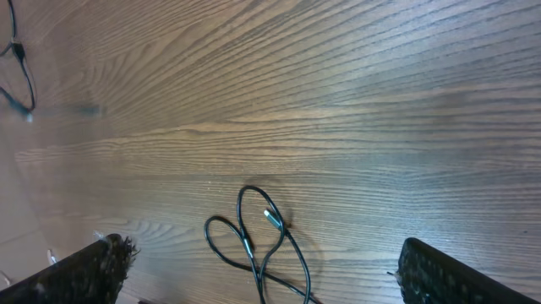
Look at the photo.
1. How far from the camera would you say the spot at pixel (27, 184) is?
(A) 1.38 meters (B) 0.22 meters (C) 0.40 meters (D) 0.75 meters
(D)
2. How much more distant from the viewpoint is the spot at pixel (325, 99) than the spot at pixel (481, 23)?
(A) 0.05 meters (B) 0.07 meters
(B)
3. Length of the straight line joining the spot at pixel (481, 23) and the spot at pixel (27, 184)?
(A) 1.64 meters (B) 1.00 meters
(B)
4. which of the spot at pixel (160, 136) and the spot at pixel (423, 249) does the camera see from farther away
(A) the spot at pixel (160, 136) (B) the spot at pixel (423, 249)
(A)
